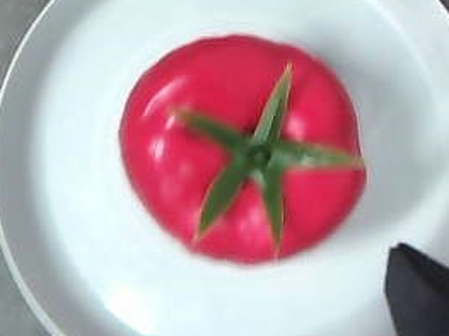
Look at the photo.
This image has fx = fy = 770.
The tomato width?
~2.9 inches

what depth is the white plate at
~11.1 inches

